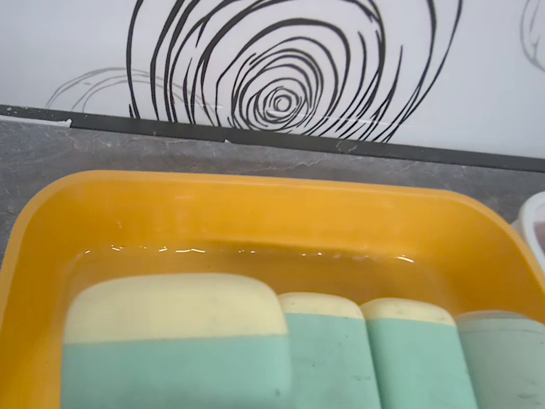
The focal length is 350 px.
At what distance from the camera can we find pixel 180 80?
35.6 cm

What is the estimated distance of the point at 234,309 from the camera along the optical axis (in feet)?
0.261

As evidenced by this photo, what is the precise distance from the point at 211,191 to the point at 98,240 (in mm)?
95

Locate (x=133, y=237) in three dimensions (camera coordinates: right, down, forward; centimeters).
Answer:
(-10.9, 2.4, 25.6)

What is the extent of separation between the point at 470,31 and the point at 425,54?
0.037 metres

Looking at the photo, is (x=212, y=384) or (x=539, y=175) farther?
(x=539, y=175)

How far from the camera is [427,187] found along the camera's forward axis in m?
0.422

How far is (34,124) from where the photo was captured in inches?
11.72

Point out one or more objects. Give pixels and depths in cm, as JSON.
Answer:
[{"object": "green sharpener", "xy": [173, 382], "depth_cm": 7.0}, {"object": "yellow tray", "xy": [223, 199], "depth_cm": 25.6}]

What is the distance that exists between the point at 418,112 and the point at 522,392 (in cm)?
30.6

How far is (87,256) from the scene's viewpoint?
243mm

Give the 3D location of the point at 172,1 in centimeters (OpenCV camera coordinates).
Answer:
(-8.8, -16.2, 30.1)

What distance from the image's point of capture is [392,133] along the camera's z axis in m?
0.472

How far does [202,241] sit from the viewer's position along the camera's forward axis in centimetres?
28.3

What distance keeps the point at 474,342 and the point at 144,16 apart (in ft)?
1.079

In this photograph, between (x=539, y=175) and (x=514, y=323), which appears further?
(x=539, y=175)

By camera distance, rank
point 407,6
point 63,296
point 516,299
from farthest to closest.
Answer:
point 407,6 > point 516,299 > point 63,296

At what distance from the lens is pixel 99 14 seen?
290 mm
